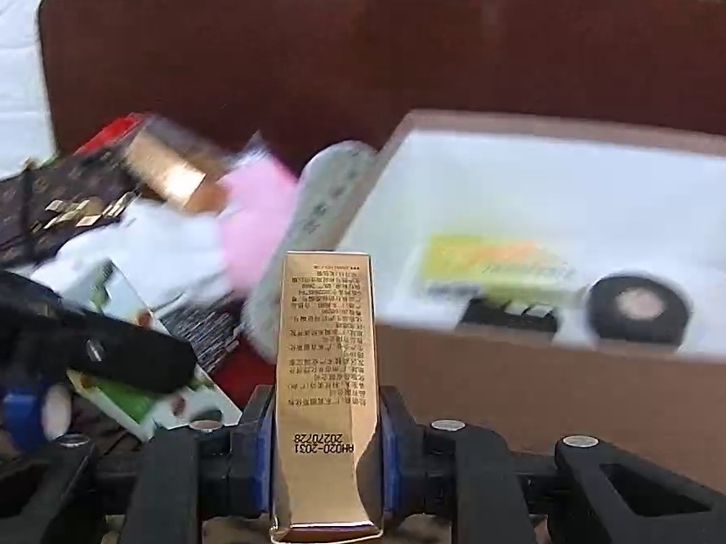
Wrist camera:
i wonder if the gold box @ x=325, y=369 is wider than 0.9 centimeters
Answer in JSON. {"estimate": true}
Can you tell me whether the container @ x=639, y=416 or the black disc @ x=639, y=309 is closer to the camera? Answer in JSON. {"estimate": "container"}
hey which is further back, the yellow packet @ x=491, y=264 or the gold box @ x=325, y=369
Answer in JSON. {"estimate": "yellow packet"}
